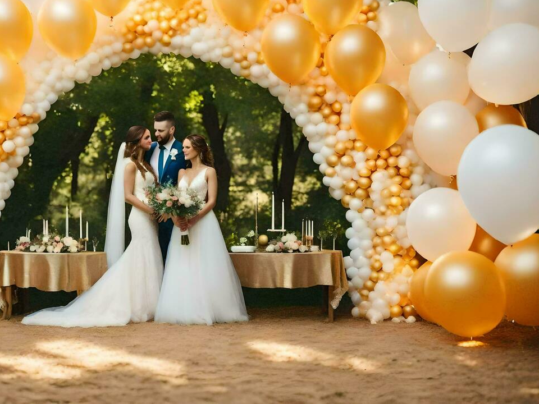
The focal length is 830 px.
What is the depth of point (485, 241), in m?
6.797
